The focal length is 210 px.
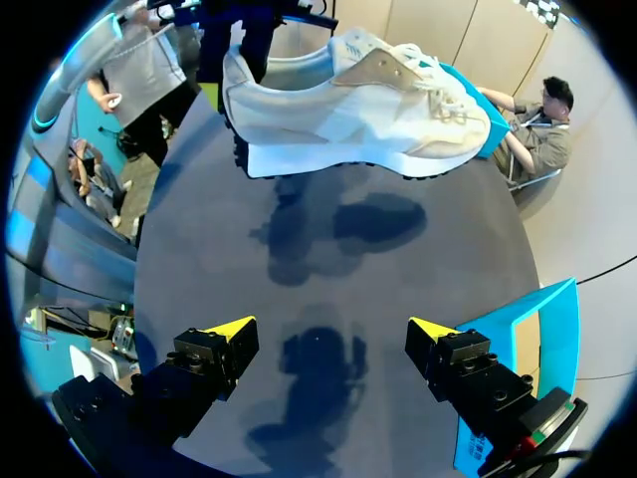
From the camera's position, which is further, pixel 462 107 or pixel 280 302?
pixel 280 302

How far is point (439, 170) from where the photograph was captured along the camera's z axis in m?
0.182

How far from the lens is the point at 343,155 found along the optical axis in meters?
0.174

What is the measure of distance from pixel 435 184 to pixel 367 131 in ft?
1.111

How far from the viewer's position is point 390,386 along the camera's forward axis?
0.909 feet

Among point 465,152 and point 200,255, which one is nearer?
point 465,152

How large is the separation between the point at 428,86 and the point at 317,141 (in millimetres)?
107

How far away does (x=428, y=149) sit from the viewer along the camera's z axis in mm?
162

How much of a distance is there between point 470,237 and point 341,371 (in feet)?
1.187

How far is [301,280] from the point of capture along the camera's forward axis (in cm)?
33.2

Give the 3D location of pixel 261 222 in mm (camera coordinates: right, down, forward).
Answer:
(-128, -40, 362)

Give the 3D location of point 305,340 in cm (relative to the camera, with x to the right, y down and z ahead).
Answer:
(-4.3, 14.8, 30.0)

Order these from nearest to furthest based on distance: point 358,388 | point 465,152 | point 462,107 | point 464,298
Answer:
point 462,107, point 465,152, point 358,388, point 464,298

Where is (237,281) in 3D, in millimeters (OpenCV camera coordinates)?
(-160, 61, 324)

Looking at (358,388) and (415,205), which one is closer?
(358,388)

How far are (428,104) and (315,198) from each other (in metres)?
0.277

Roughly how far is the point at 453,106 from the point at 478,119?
0.040 meters

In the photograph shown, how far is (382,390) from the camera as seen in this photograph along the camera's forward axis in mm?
275

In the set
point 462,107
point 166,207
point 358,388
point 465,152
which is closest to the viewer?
point 462,107

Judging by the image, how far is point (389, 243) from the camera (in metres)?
0.361

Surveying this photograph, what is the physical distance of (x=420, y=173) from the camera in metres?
0.183

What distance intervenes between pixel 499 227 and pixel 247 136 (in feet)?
1.767

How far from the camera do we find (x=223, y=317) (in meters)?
0.302
